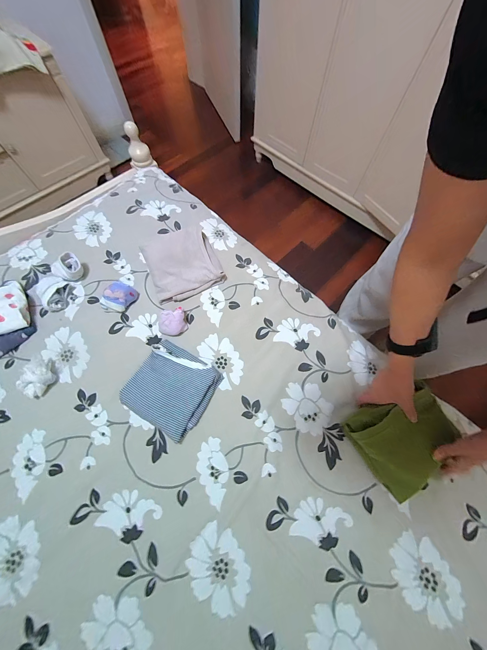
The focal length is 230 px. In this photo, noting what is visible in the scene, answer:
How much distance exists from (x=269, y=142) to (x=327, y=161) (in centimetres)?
40.2

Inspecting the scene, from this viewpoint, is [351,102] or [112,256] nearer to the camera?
[112,256]

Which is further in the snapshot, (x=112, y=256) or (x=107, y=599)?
(x=112, y=256)

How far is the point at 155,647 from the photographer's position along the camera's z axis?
402 millimetres

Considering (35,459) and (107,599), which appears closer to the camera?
(107,599)

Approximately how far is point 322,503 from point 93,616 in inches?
18.73

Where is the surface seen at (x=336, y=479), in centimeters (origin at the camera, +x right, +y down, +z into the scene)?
(20.4, 33.8, 49.7)

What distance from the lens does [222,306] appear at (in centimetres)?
64.1

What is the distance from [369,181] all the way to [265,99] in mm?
844

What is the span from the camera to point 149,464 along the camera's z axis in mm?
509

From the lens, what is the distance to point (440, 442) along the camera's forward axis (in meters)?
0.463

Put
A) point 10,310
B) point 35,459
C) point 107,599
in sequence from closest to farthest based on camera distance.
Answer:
point 107,599, point 35,459, point 10,310

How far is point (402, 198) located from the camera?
122.0 cm

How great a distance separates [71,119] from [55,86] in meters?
0.147

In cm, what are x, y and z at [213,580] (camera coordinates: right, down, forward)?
(-5.9, 49.4, 43.8)

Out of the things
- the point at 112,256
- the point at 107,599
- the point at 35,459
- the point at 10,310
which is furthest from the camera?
the point at 112,256

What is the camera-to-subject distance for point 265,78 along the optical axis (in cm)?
132.4

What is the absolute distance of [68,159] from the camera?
50.63 inches

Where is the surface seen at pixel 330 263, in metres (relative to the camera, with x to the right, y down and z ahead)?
(0.528, -0.375, 1.379)

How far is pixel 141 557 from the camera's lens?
0.448 metres

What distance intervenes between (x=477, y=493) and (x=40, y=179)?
2124mm

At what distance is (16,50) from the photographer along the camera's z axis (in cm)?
89.1

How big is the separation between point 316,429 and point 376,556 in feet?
0.811
